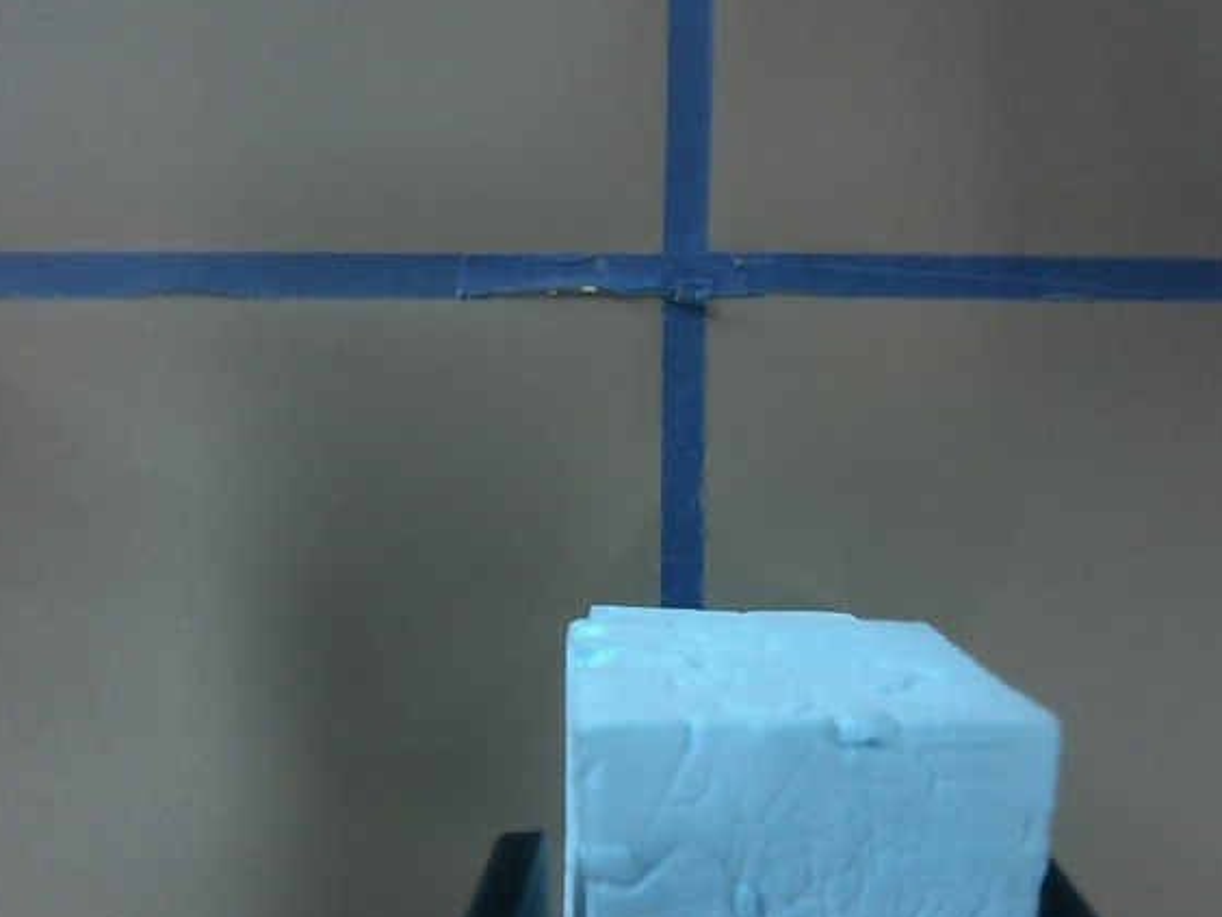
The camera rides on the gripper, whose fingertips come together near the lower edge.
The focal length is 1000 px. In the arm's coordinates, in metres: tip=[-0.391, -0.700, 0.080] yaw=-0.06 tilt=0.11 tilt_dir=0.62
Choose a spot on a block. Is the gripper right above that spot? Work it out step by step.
Block: at (811, 794)
Where the gripper would land: (761, 876)
Offset right in the picture ≈ 0.003 m
Offset up in the picture ≈ 0.021 m
Picture right, in the arm's axes = (cos(yaw), sin(yaw)) = (cos(-0.06), sin(-0.06)) = (0.998, -0.060)
Picture up, in the arm's axes = (-sin(yaw), cos(yaw)) = (0.060, 0.998)
Move = offset right × picture right + offset up × picture up = 0.003 × (0.998, -0.060) + 0.021 × (0.060, 0.998) = (0.004, 0.021) m
Target = tip + move = (-0.391, -0.700) + (0.004, 0.021) = (-0.387, -0.679) m
Distance to move = √(0.004² + 0.021²) = 0.021 m
Lined up (within 0.02 m)? 0.021 ≥ 0.02, so no
